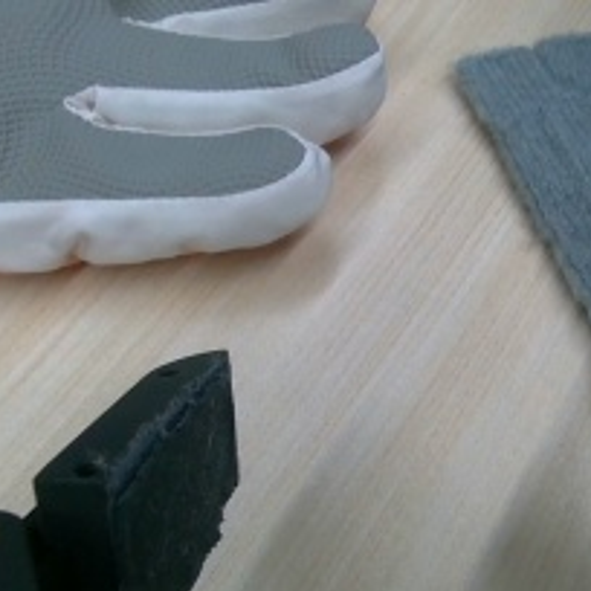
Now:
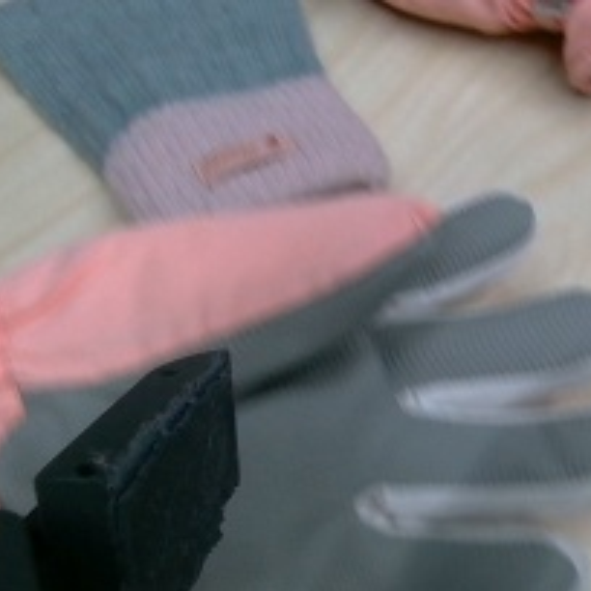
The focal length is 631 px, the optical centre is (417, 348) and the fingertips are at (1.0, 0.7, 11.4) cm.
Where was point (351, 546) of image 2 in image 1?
[60, 140]
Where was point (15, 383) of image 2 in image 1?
out of view
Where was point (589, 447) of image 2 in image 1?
[330, 51]
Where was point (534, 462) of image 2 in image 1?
[269, 69]
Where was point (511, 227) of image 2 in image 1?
out of view
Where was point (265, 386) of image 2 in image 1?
out of view
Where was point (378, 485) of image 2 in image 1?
[92, 89]
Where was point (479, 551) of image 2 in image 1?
[202, 143]
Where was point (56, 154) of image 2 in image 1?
out of view
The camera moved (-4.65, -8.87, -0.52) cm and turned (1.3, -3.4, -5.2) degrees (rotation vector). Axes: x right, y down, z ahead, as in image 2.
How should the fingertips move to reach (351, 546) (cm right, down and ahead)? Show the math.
Same point in image 1: (60, 140)
Lens distortion: small
With the camera's turn undone = (60, 140) rotated by (-1.3, 3.4, 5.2) degrees = (129, 133)
Disparity in y = 133 - 546 = -413 px
Pixels from centre = 133 - 348 = -215 px
Depth = (focal length × move down - pixels from centre × move ahead) / disparity = (631 × (-8.87) - (-215) × (-0.52)) / (-413) = (-5596.97 - 111.8) / (-413) = -5708.77 / (-413) = 13.8 cm
Right of the camera = (x - centre x) × depth / focal length = (351 - 417) × 13.8 / 631 = -1.4 cm
Down from the camera = (y - centre y) × depth / focal length = (546 - 348) × 13.8 / 631 = 4.3 cm
Offset = (right, down, depth) - fingertips = (-1.4, 4.3, 13.8) - (1.0, 0.7, 11.4) = (-2.4, 3.6, 2.4) cm
Between the fingers? no
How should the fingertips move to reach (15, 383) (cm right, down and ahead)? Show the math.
Same point in image 1: out of view, so can't triangulate
Depth by eye ≈ 16.0 cm
Right of the camera = (x - centre x) × depth / focal length = (15 - 417) × 16.0 / 631 = -10.2 cm
Down from the camera = (y - centre y) × depth / focal length = (383 - 348) × 16.0 / 631 = 0.9 cm
Offset = (right, down, depth) - fingertips = (-10.2, 0.9, 16.0) - (1.0, 0.7, 11.4) = (-11.2, 0.2, 4.6) cm
Between the fingers? no
